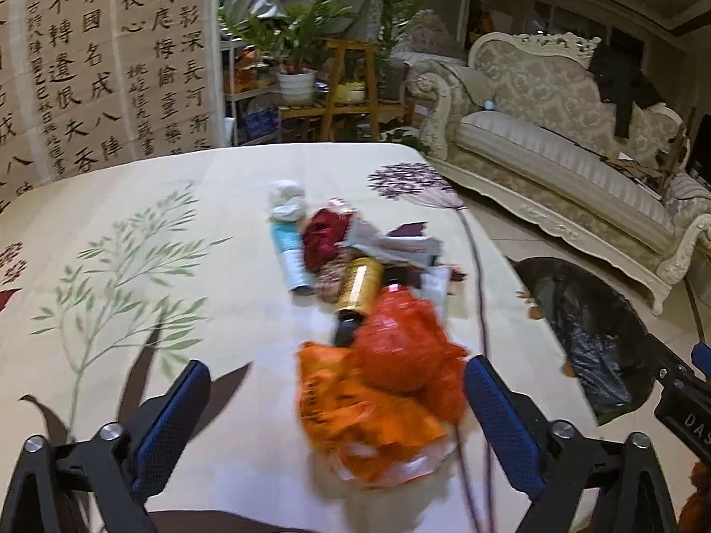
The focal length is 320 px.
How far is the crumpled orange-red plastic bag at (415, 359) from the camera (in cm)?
16.0
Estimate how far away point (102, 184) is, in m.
0.377
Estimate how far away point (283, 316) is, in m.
0.222
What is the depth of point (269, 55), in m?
1.029
